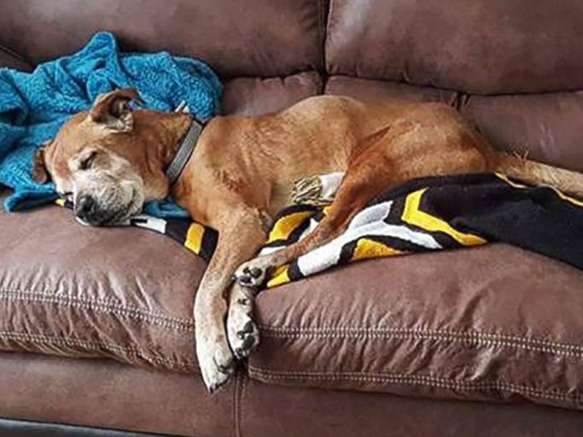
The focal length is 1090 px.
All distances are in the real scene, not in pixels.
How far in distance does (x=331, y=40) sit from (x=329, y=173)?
0.40 metres

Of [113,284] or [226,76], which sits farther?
[226,76]

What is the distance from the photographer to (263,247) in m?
2.24

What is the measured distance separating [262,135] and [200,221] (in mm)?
277

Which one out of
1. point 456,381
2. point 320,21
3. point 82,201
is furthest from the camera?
point 320,21

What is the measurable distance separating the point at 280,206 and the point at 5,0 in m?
0.96

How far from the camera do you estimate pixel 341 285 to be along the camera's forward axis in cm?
200

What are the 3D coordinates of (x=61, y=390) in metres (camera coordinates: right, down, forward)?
(-0.45, 0.34, 2.16)

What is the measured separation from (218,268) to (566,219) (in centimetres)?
66

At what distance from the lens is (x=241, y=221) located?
2297mm

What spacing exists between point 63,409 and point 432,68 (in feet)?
3.82

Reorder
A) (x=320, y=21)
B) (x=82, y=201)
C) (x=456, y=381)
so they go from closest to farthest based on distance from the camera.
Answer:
1. (x=456, y=381)
2. (x=82, y=201)
3. (x=320, y=21)

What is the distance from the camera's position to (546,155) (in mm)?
2556

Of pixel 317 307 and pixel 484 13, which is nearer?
pixel 317 307

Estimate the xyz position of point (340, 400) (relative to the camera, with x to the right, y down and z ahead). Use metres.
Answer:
(0.09, 0.34, 2.04)

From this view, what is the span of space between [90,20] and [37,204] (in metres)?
0.59

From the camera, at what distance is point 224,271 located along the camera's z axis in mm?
2103

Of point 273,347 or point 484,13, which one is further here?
point 484,13

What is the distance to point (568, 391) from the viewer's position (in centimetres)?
189

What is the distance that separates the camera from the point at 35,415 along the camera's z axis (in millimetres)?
2191

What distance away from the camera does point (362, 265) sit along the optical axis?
204 centimetres

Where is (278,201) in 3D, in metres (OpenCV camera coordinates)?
(-0.03, -0.04, 2.46)

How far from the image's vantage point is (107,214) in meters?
2.27
